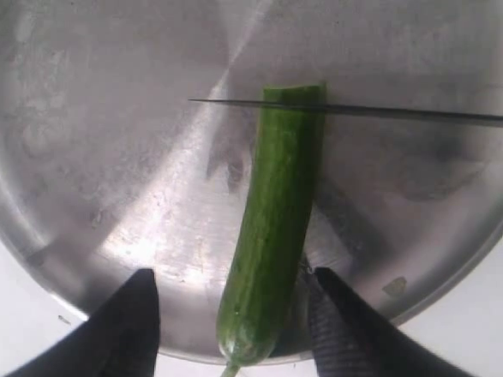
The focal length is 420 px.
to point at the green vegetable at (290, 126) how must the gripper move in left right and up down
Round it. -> Right: 2 cm, up: 4 cm.
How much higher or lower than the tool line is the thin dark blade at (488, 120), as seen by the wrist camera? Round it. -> Up: 4 cm.
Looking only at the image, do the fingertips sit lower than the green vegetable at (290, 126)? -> Yes.
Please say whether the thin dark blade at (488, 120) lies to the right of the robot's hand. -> Yes.
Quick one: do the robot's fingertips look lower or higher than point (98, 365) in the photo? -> Higher.
